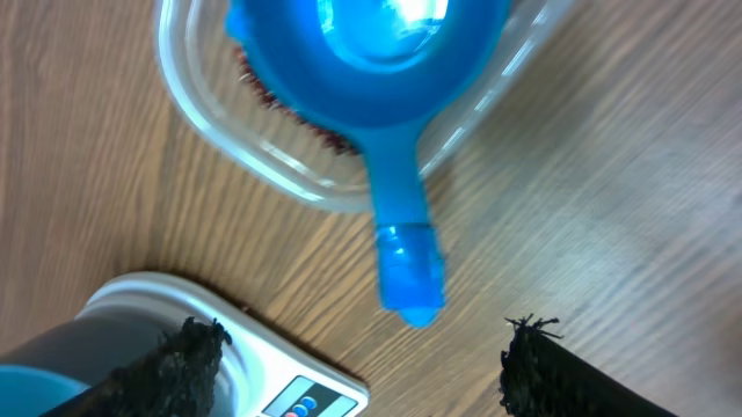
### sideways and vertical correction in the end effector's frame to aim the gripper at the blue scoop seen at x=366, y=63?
Left: 0.1 centimeters, up: 6.0 centimeters.

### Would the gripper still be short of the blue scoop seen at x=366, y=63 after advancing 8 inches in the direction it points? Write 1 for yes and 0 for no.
0

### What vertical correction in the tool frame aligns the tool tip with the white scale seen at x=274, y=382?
Down: 17.2 centimeters.

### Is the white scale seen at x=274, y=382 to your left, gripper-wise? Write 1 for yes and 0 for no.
1

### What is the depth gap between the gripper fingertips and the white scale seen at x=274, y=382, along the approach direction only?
Approx. 13.3 centimeters.

